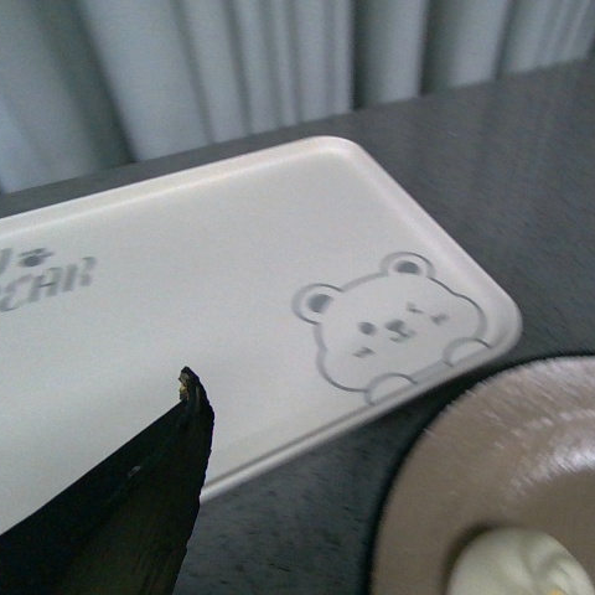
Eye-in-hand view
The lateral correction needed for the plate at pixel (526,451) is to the right.
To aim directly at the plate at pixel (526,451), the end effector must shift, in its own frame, down.
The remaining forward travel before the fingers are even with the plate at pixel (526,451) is 8.8 centimeters.
